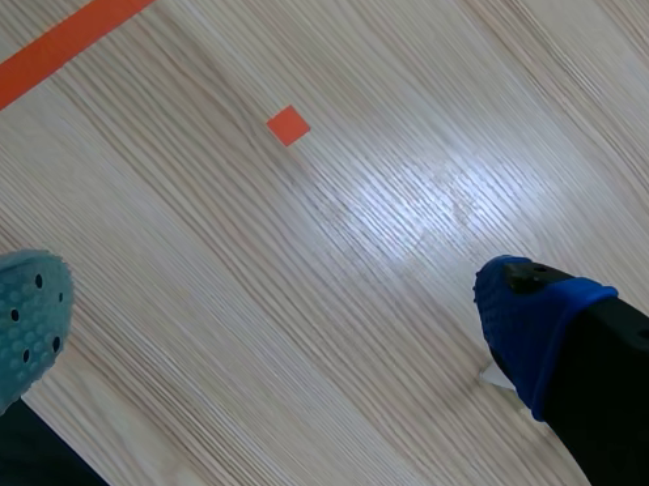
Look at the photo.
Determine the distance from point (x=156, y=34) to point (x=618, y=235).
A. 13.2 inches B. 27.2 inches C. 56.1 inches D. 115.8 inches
A
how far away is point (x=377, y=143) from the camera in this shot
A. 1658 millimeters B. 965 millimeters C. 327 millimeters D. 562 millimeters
C
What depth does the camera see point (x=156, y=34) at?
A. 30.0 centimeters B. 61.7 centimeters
A
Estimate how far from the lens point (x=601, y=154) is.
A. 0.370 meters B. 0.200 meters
A
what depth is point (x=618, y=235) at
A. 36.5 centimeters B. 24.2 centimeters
A
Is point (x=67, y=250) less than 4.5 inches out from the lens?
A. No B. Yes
A
